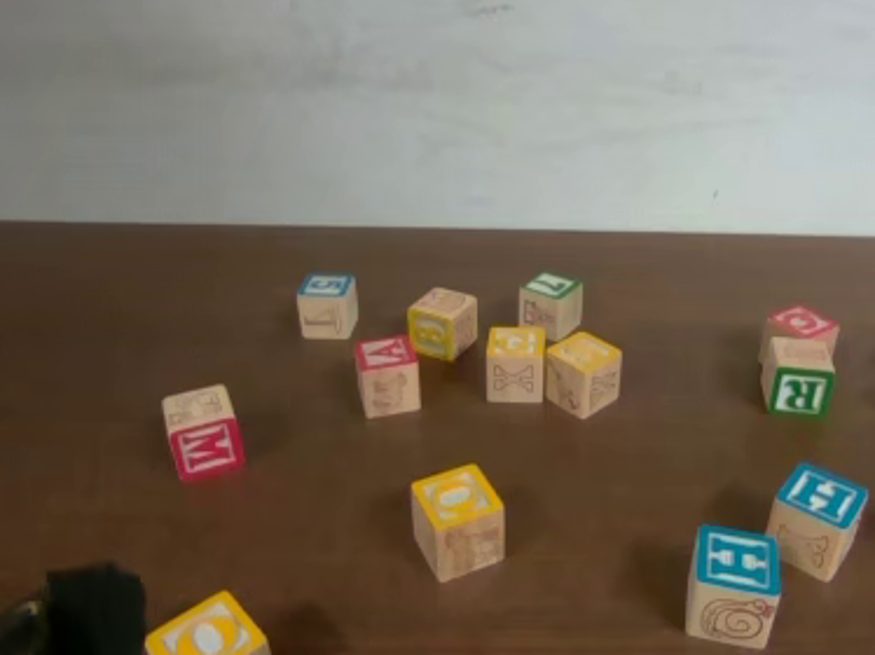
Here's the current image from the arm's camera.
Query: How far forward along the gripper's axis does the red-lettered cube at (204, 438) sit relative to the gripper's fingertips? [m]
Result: 0.225
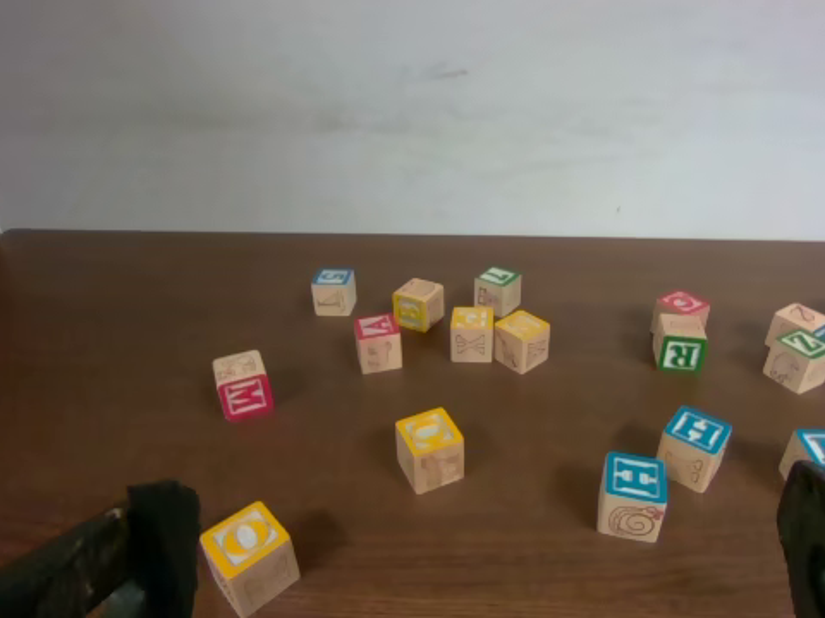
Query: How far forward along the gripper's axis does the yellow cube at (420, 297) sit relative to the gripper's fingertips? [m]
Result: 0.329
